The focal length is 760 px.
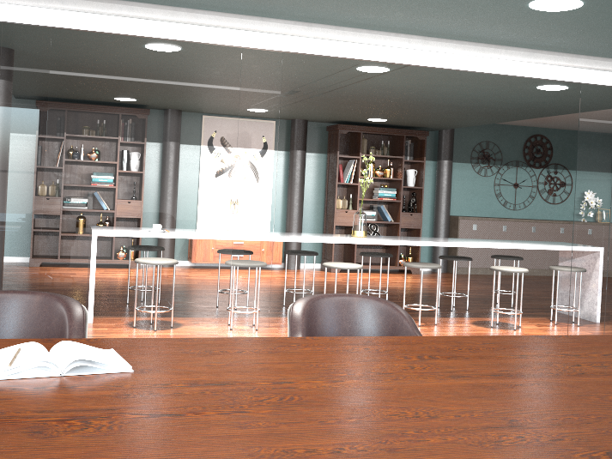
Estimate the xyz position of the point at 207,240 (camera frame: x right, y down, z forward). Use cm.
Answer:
(-55, 6, 427)

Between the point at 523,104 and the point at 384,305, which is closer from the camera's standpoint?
the point at 384,305

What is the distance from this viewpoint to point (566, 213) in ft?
38.8

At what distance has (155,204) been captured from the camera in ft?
13.7

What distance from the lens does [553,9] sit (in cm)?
361

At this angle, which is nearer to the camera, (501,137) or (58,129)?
(58,129)

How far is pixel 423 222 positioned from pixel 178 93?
738cm

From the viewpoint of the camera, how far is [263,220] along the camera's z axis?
4.37m

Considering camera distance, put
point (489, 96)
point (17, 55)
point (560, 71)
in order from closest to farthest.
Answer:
point (17, 55)
point (560, 71)
point (489, 96)

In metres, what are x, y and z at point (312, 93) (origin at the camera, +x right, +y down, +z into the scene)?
(0.07, -1.33, 7.42)

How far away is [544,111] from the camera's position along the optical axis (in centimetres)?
795

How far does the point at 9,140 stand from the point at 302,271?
6.48 metres

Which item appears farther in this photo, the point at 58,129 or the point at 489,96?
the point at 489,96

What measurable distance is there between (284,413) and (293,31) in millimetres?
3259

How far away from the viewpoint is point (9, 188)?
3942 mm

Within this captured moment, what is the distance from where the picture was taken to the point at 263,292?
4.40 meters

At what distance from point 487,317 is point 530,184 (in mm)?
5050

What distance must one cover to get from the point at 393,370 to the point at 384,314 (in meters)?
0.74

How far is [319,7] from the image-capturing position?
3865mm

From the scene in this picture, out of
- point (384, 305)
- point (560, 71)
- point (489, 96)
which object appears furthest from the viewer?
point (489, 96)

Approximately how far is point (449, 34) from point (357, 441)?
358cm

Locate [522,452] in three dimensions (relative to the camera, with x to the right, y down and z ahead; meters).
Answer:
(0.33, 0.34, 1.19)

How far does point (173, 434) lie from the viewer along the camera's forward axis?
46.5 inches
